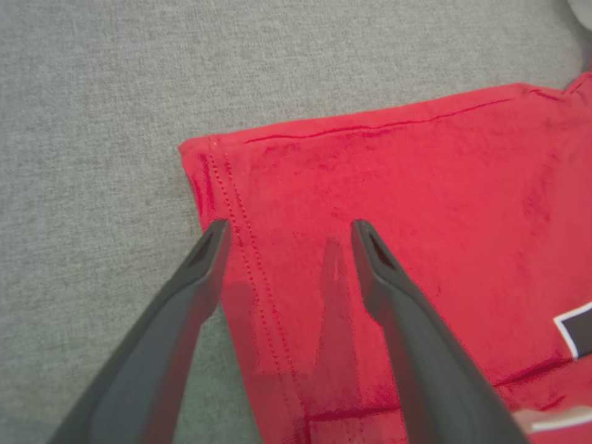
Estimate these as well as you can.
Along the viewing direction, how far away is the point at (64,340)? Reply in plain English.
It's 9.8 cm away.

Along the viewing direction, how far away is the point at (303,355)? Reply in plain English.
It's 11.4 cm away.

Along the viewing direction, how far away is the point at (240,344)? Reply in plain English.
It's 10.9 cm away.

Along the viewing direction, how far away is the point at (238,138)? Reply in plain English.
It's 12.4 cm away.

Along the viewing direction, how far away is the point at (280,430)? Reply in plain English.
It's 10.6 cm away.

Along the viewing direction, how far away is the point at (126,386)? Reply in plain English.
It's 5.6 cm away.

